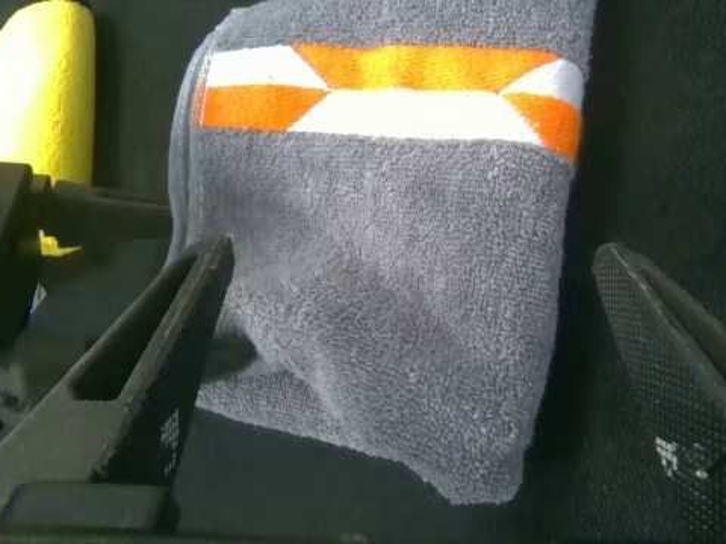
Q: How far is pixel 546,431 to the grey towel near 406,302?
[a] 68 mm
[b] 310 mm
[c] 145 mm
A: a
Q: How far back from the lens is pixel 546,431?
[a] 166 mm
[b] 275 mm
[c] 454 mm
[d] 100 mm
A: a
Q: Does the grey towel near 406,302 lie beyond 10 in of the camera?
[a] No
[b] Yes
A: a
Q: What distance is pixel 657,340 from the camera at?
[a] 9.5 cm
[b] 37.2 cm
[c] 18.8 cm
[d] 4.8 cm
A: a
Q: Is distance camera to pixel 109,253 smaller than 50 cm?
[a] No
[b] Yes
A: b
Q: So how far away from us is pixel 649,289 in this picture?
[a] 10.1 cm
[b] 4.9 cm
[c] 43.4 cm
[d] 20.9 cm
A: a
